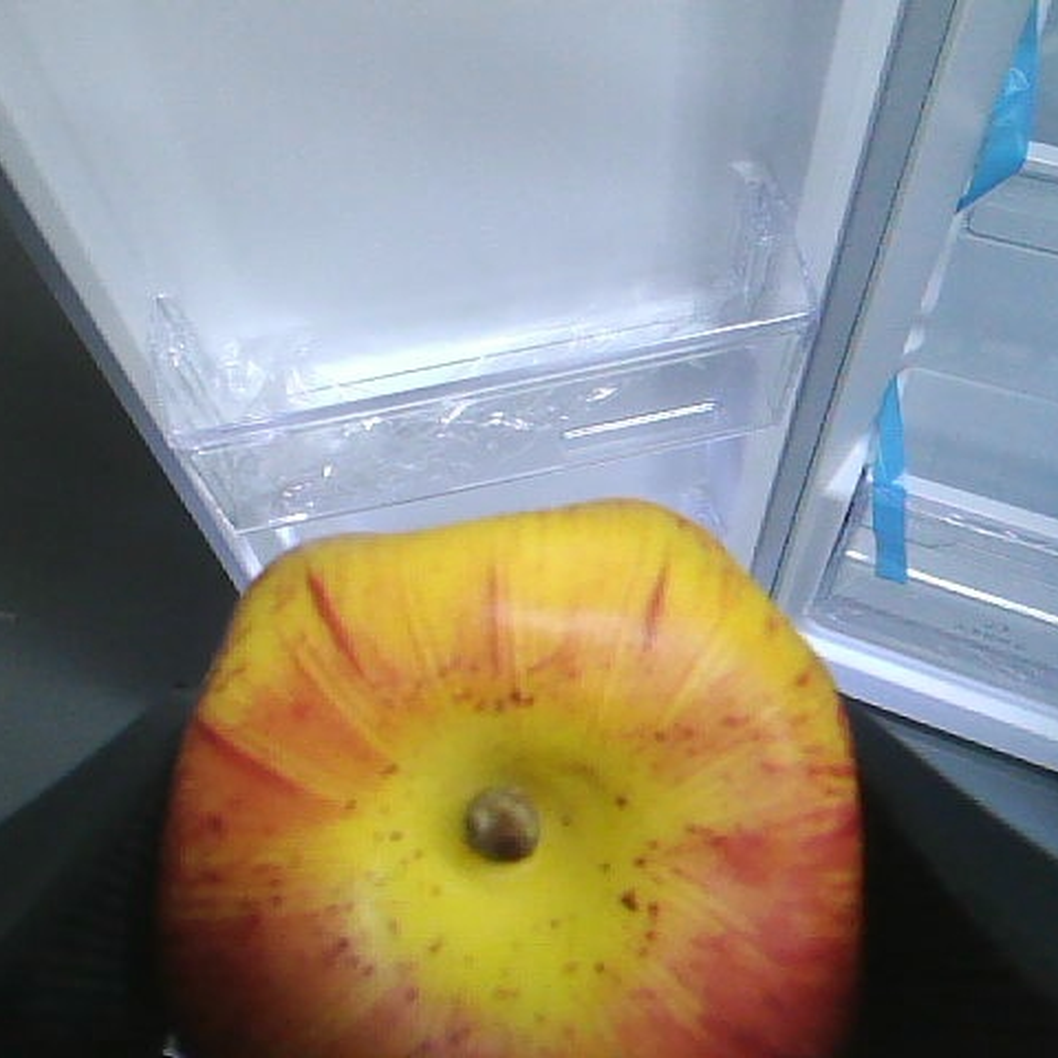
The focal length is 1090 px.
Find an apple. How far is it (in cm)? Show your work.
Position in the image: (519, 783)
Edge pixels: (175, 779), (856, 779)
Size in pixels = 856 - 175 = 681 px
Physical size ≈ 5.8 cm
Depth = focal length × physical size / size in pixels = 1090 × 5.8 / 681 = 9.3 cm
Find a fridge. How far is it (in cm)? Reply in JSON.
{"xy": [847, 281], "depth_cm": 59.2}
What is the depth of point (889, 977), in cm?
6.8
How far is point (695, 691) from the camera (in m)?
0.092
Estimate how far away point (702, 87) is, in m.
0.441
